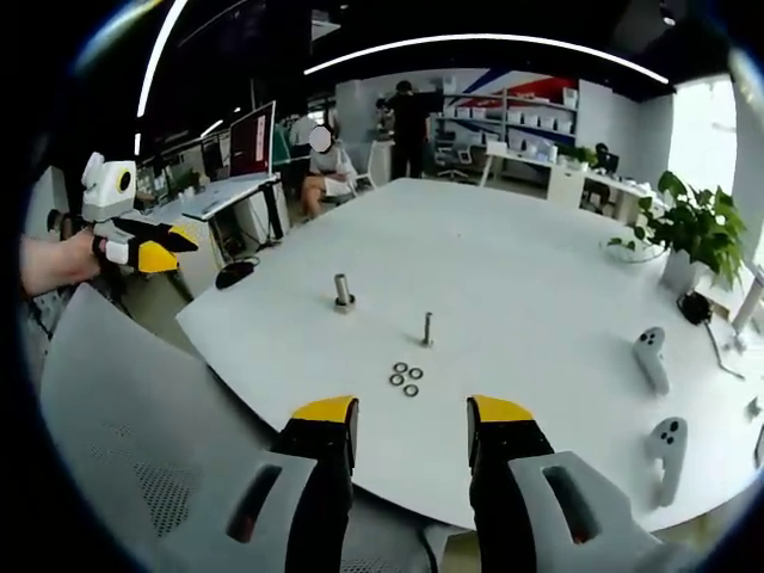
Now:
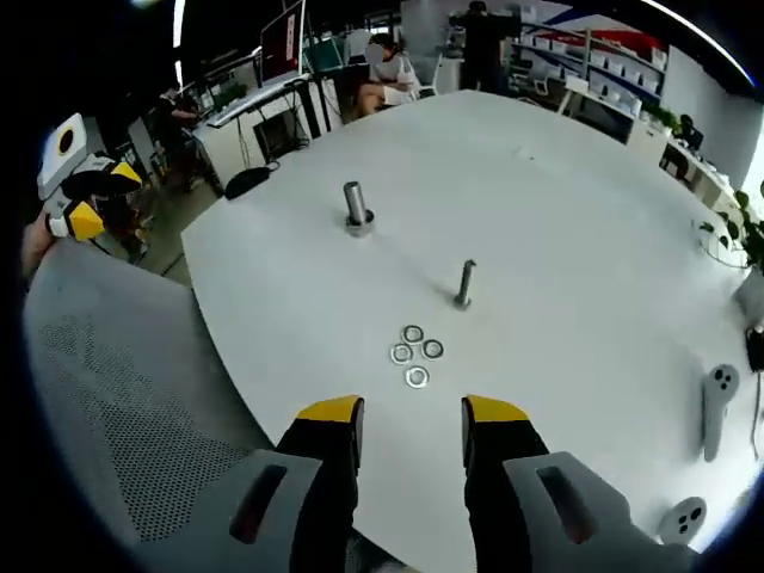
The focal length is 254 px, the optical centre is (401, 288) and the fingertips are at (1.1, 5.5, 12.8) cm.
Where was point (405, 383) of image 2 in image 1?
[404, 396]
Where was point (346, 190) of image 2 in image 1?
[336, 280]
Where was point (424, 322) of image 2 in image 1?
[406, 359]
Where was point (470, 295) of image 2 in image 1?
[432, 338]
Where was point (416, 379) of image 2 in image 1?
[411, 392]
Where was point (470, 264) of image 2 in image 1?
[429, 314]
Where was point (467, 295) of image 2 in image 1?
[430, 338]
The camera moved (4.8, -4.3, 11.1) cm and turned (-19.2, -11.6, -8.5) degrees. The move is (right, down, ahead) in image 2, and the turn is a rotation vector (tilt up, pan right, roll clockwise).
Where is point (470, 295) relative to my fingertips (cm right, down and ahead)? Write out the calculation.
Same point in image 1: (432, 338)
Lens distortion: small
With the camera's turn undone = (432, 338) rotated by (19.2, 11.6, 8.5) degrees = (484, 260)
Parallax in y = 260 - 295 = -35 px
Pixels from centre = 260 - 288 = -28 px
Depth = (focal length * move down - pixels from centre * move ahead) / parallax = (254 * (-4.3) - (-28) * 11.1) / (-35) = (-1092.2 - (-310.8)) / (-35) = -781.4 / (-35) = 22.3 cm
Right of the camera ~ 6.3 cm
Down from the camera ~ 0.6 cm
Offset = (right, down, depth) - fingertips = (6.3, 0.6, 22.3) - (1.1, 5.5, 12.8) = (5.2, -4.9, 9.5) cm
Would closing now pinch that exact spot? no
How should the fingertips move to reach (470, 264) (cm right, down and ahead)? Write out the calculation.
Same point in image 1: (429, 314)
Lens distortion: small
With the camera's turn undone = (429, 314) rotated by (19.2, 11.6, 8.5) degrees = (487, 235)
Parallax in y = 235 - 264 = -29 px
Pixels from centre = 235 - 288 = -53 px
Depth = (focal length * move down - pixels from centre * move ahead) / parallax = (254 * (-4.3) - (-53) * 11.1) / (-29) = (-1092.2 - (-588.3)) / (-29) = -503.9 / (-29) = 17.4 cm
Right of the camera ~ 4.9 cm
Down from the camera ~ -1.7 cm
Offset = (right, down, depth) - fingertips = (4.9, -1.7, 17.4) - (1.1, 5.5, 12.8) = (3.8, -7.2, 4.6) cm
Would closing now pinch that exact spot? no
